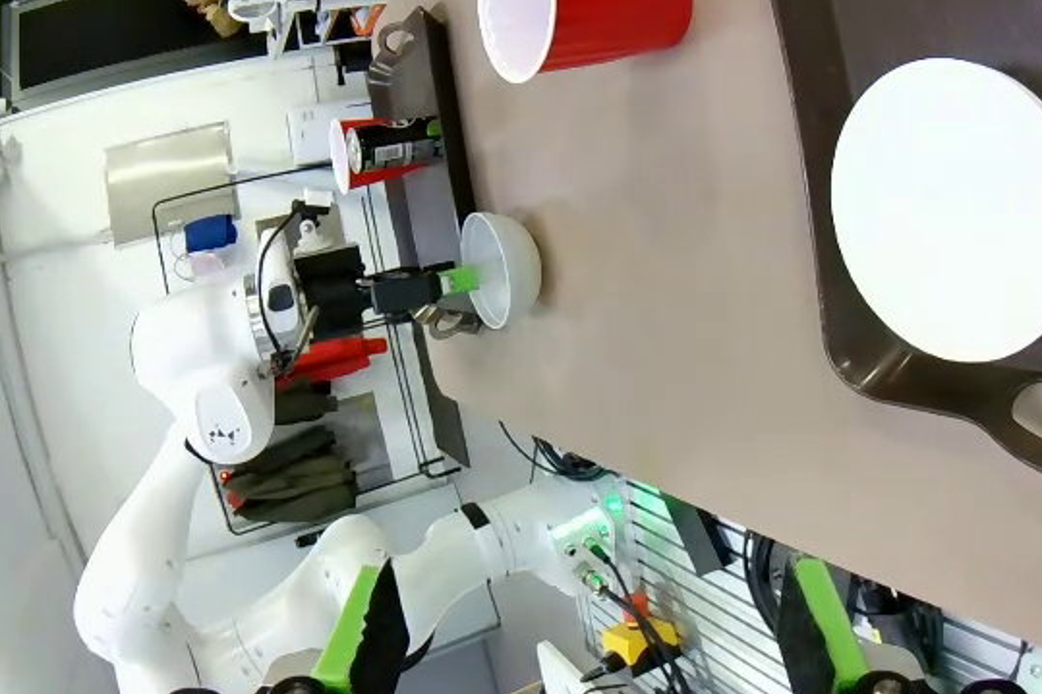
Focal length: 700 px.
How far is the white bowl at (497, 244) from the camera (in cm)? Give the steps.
Real size ≈ 10.7 cm
Edges: (500, 215), (500, 327)
Apparent size = 327 - 215 = 112 px
Depth = focal length * real size / apparent size = 700 * 10.7 / 112 = 66.9 cm
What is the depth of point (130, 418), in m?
3.817
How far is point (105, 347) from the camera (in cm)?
366.6
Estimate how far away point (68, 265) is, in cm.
346.4
